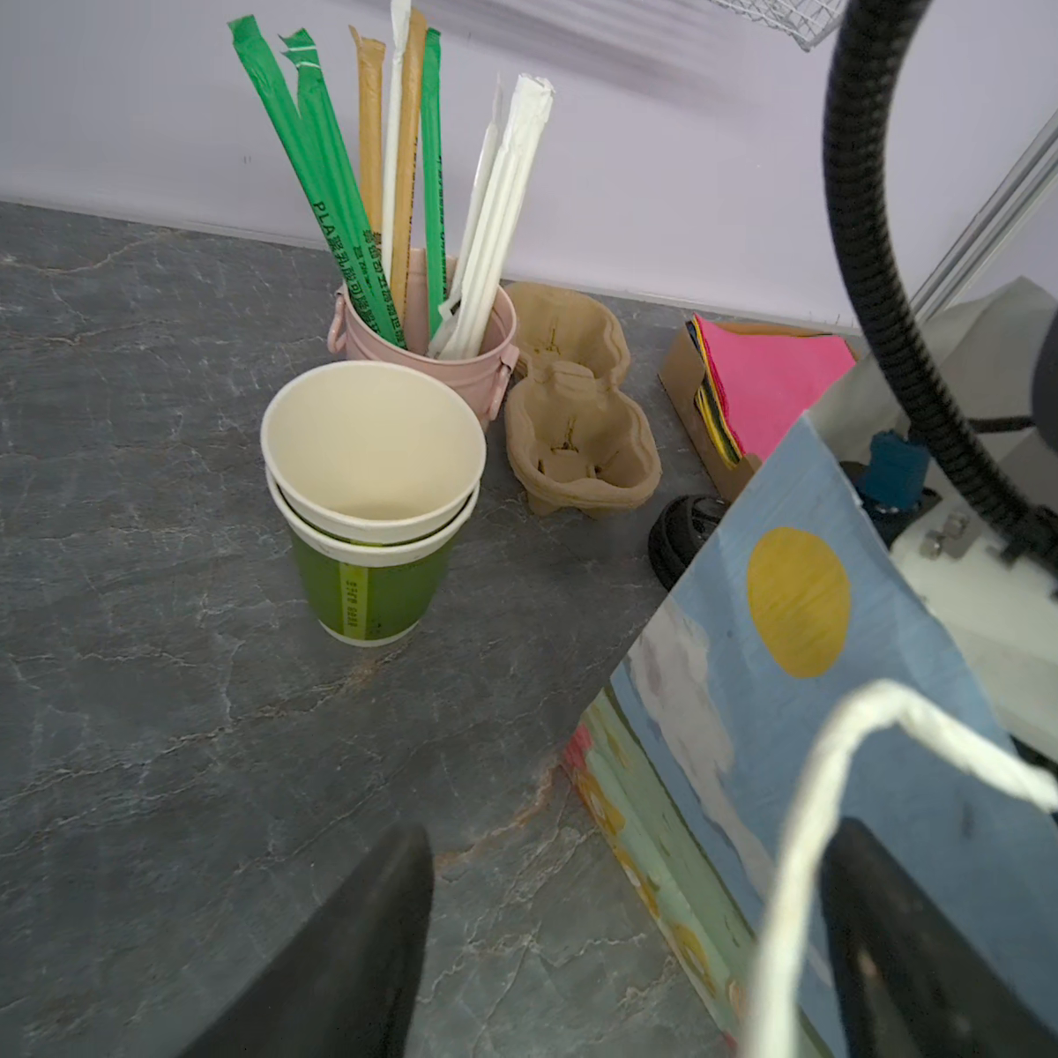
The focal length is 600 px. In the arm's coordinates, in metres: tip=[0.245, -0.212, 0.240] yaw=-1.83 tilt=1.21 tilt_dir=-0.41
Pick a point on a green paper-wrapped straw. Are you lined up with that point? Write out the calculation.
Green paper-wrapped straw: at (431, 56)
Where the gripper would land if it went straight down: (421, 1002)
Gap right in the picture ≈ -0.093 m
Gap up in the picture ≈ 0.362 m
Picture right, in the arm's axes = (cos(yaw), sin(yaw)) = (cos(-1.83), sin(-1.83)) = (-0.256, -0.967)
Picture up, in the arm's axes = (-sin(yaw), cos(yaw)) = (0.967, -0.256)
Move = gap right * picture right + gap up * picture up = -0.093 * (-0.256, -0.967) + 0.362 * (0.967, -0.256) = (0.374, -0.003) m
Goal = tip + move = (0.245, -0.212) + (0.374, -0.003) = (0.619, -0.215) m
Distance to move = sqrt(0.374^2 + (-0.003)^2) = 0.374 m
Lined up (within 0.02 m)? 0.374 >= 0.02, so no
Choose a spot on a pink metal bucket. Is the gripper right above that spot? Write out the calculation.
Pink metal bucket: at (478, 380)
Where the gripper would land if it went straight down: (421, 1002)
Gap right in the picture ≈ -0.032 m, ignoring height (the point only appears right of the landing spot because of the viewpoint)
Gap up in the picture ≈ 0.255 m
Picture right, in the arm's axes = (cos(yaw), sin(yaw)) = (cos(-1.83), sin(-1.83)) = (-0.256, -0.967)
Picture up, in the arm's axes = (-sin(yaw), cos(yaw)) = (0.967, -0.256)
Move = gap right * picture right + gap up * picture up = -0.032 * (-0.256, -0.967) + 0.255 * (0.967, -0.256) = (0.255, -0.034) m
Goal = tip + move = (0.245, -0.212) + (0.255, -0.034) = (0.500, -0.246) m
Distance to move = sqrt(0.255^2 + (-0.034)^2) = 0.257 m
Lined up (within 0.02 m)? 0.257 >= 0.02, so no
